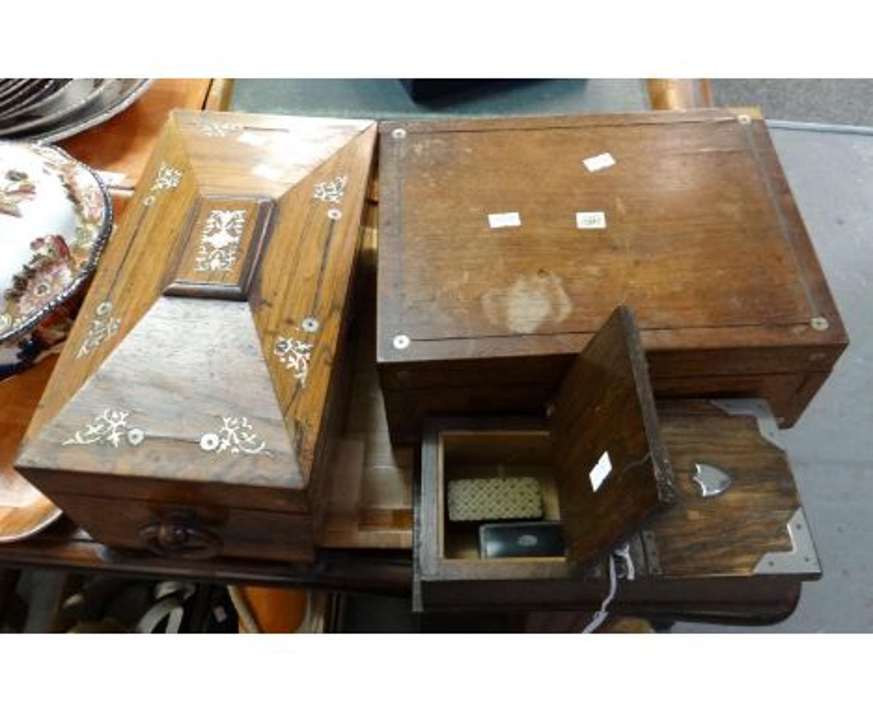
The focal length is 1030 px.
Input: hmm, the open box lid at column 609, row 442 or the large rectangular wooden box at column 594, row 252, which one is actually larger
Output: large rectangular wooden box
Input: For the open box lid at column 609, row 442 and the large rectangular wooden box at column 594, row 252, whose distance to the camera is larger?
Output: large rectangular wooden box
